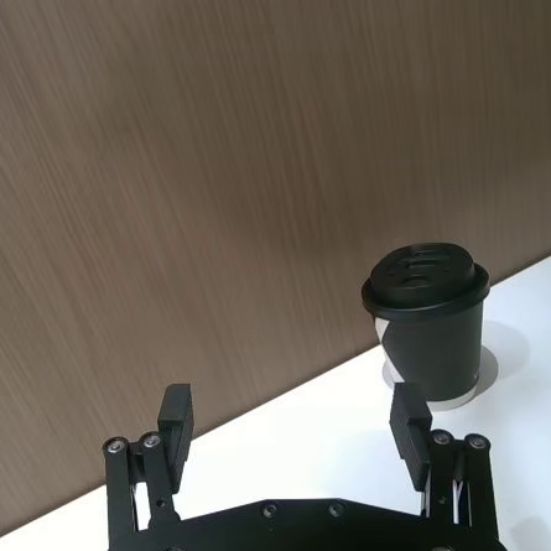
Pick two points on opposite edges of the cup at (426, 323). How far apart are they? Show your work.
Physical size ≈ 7.8 cm
Edges: (373, 317), (481, 331)
Apparent size = √((481 - 373)² + (331 - 317)²) = 109 px
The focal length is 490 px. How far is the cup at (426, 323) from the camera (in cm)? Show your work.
Depth = focal length · physical size / apparent size = 490 · 7.8 / 109 = 35.1 cm
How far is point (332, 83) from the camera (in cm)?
38.0
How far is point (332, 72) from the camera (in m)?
0.377
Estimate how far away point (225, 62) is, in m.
0.342
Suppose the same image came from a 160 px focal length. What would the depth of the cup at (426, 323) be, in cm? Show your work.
Depth = focal length · physical size / apparent size = 160 · 7.8 / 109 = 11.4 cm
